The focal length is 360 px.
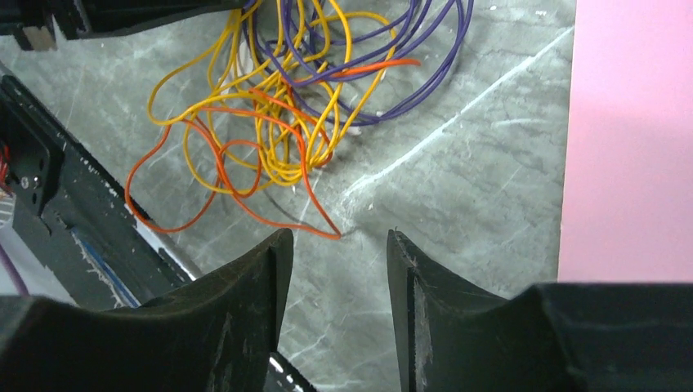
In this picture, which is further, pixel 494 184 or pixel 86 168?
pixel 86 168

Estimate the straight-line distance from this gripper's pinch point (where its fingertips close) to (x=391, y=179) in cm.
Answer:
3.9

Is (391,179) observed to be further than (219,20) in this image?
No

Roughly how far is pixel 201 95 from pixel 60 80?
0.538 ft

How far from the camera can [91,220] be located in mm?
282

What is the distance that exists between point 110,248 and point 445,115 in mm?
271

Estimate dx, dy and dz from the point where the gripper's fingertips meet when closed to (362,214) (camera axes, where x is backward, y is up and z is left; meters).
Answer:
(-0.025, 0.009, -0.010)

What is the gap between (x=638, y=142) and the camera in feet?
0.399

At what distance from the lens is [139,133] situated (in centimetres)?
24.6

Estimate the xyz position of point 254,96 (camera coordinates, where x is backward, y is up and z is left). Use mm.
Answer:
(-182, 50, 51)

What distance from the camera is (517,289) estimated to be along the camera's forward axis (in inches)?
5.73

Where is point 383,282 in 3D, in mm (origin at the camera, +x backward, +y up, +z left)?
(-173, -43, -15)

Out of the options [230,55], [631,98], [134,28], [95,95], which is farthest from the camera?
[95,95]

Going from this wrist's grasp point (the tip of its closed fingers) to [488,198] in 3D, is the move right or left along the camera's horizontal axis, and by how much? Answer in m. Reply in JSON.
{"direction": "right", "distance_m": 0.062}

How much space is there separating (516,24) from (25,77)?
39.2cm

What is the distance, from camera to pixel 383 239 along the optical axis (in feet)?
0.560

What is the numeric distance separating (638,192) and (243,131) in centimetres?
18.5

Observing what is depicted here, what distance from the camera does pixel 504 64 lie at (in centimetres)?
13.9

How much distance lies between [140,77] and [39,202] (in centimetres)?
16.6

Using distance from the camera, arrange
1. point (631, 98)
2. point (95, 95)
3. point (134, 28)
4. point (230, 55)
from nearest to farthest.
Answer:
point (631, 98)
point (134, 28)
point (230, 55)
point (95, 95)

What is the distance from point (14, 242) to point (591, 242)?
1.551 feet

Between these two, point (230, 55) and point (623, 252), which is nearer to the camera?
point (623, 252)

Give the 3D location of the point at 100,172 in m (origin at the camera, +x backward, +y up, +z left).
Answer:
(-0.274, 0.017, 0.196)

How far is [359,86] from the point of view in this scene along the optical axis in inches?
6.61

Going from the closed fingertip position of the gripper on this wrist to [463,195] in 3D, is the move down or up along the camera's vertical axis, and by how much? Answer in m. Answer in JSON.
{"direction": "up", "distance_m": 0.018}

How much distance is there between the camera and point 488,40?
14.1cm

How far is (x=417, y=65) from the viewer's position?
15.5cm
